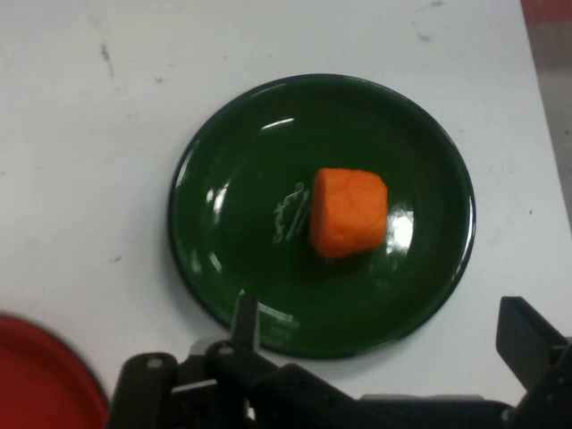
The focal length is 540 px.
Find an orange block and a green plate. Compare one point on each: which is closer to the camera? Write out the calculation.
Orange block: at (349, 211), depth ≈ 36.0 cm
Green plate: at (232, 214), depth ≈ 41.6 cm
Compare the depths: 36.0 < 41.6
Answer: orange block
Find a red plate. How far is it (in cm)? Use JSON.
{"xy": [39, 374], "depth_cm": 36.8}
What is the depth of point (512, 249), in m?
0.40
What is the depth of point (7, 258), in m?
0.41
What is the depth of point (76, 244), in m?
0.41
